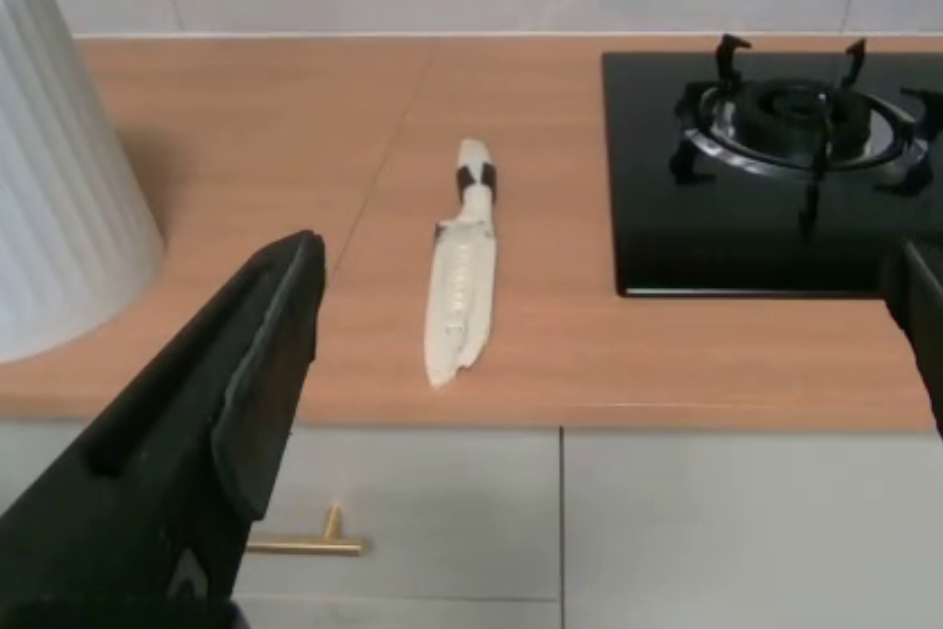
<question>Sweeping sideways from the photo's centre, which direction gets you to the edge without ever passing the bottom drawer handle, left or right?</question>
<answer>Right</answer>
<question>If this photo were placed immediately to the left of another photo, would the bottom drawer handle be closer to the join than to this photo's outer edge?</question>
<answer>No</answer>
